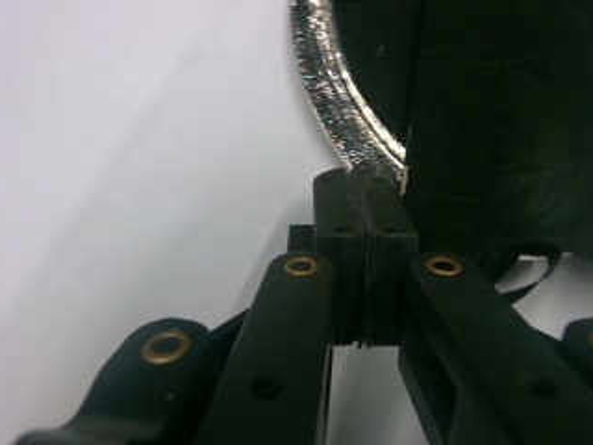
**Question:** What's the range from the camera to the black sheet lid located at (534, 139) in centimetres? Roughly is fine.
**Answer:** 10 centimeters

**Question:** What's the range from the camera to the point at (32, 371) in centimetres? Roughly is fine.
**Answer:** 10 centimeters

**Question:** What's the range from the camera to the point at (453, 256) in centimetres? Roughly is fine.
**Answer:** 7 centimeters

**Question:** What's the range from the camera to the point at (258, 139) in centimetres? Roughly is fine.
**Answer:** 13 centimeters

